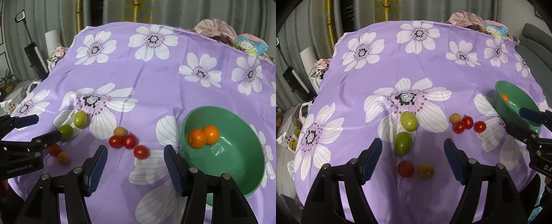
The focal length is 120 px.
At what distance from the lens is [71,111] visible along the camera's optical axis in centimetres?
28.6

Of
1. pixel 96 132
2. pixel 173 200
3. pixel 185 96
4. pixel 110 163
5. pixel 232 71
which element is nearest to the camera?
pixel 173 200

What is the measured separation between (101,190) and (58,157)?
0.339ft

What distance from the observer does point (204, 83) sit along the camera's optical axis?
462mm

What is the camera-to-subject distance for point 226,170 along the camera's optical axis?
0.612 ft

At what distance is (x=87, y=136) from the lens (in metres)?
0.251

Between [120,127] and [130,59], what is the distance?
1.411ft

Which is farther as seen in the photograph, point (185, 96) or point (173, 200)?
point (185, 96)

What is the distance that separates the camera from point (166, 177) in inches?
6.65

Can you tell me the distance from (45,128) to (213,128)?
42.6 centimetres

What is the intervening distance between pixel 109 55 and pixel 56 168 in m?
0.572

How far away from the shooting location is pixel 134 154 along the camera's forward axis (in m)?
0.216

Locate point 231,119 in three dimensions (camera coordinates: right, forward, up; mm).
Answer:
(226, 221, -17)

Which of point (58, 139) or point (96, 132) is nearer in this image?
point (58, 139)

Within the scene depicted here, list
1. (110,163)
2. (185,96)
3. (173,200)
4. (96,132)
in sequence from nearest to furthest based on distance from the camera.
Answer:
(173,200) < (110,163) < (96,132) < (185,96)

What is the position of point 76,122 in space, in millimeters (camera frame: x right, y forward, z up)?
(-146, 254, -23)

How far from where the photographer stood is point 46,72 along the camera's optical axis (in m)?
1.093

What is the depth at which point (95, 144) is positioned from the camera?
239 mm

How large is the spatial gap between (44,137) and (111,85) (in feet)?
1.028

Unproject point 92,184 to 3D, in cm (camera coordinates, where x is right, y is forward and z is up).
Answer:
(-3.1, 6.6, -4.9)

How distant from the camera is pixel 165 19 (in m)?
0.768

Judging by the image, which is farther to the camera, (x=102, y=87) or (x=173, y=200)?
(x=102, y=87)

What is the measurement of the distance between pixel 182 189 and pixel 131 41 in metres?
0.640
